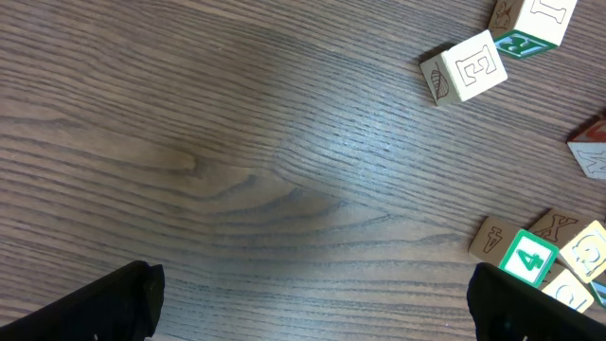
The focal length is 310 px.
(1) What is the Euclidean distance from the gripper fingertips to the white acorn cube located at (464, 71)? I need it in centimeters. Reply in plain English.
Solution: Right now, the white acorn cube located at (464, 71) is 15.0 cm from the gripper tips.
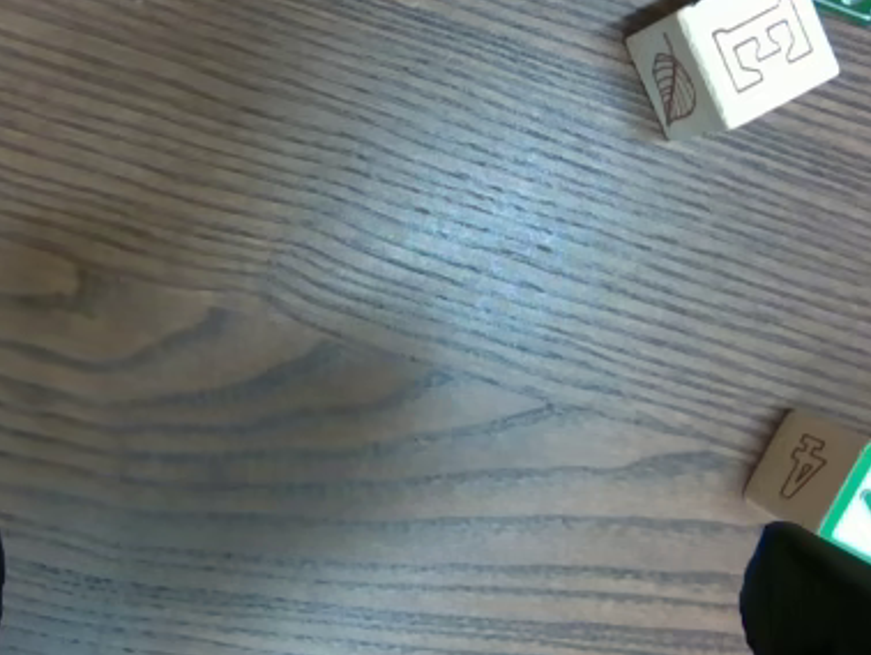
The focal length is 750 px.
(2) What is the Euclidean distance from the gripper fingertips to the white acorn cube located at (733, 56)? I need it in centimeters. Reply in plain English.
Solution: Right now, the white acorn cube located at (733, 56) is 15.0 cm from the gripper tips.
